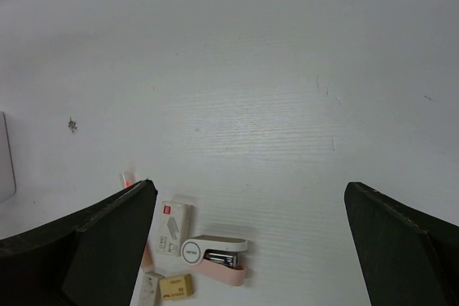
The white eraser seen at (148, 296) lies at a distance from the pink-and-white stapler seen at (214, 254) of about 10 centimeters.
The picture puts the beige eraser seen at (175, 286) at a depth of 33 centimeters.
Measured in 3D, the distance from the white box seen at (170, 226) to the beige eraser seen at (175, 286) is 6 centimeters.
The real width of the beige eraser seen at (175, 286) is roughly 2 centimeters.
